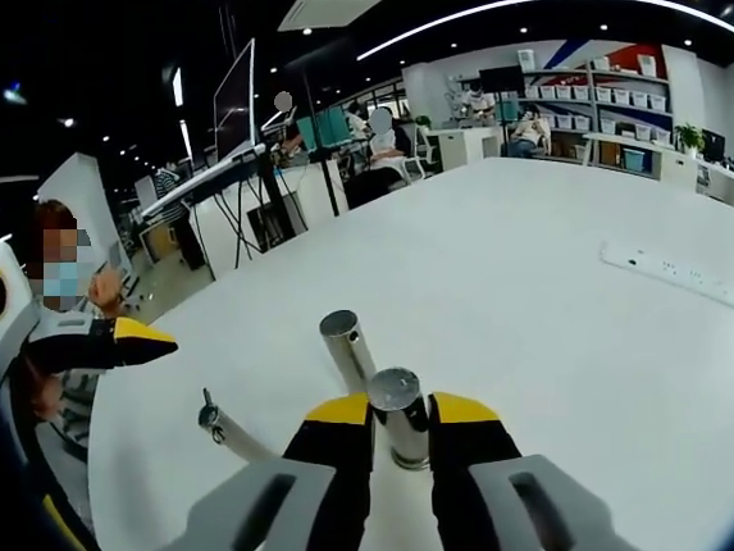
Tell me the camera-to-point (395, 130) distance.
About 2238 mm
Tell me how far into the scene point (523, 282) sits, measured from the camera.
About 217 mm
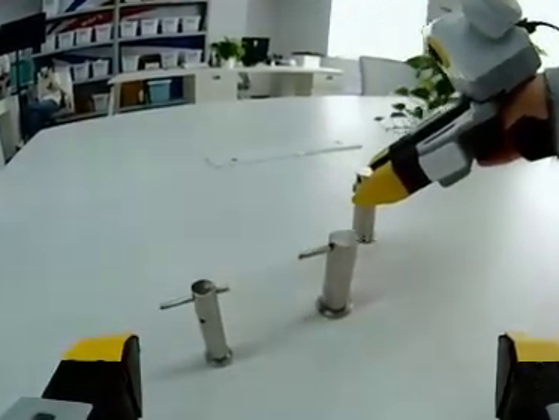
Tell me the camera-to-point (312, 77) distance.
About 3238 mm
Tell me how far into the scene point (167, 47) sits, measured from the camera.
About 4377 mm
